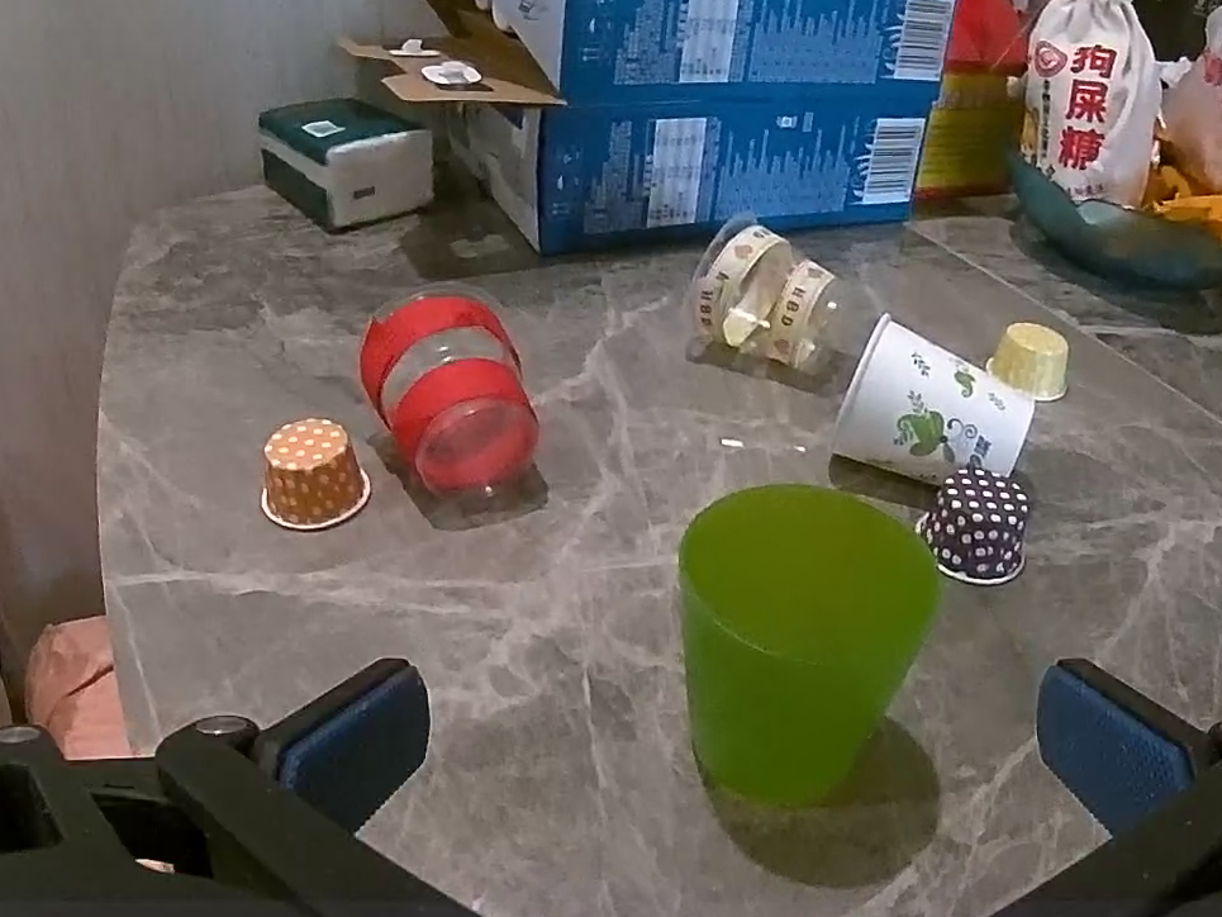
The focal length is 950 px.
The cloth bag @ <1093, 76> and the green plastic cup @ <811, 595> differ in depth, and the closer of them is the green plastic cup.
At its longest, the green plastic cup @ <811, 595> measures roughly 9.5 cm.
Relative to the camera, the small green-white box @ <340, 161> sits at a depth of 56.5 cm.
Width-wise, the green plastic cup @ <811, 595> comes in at 6.5 cm.
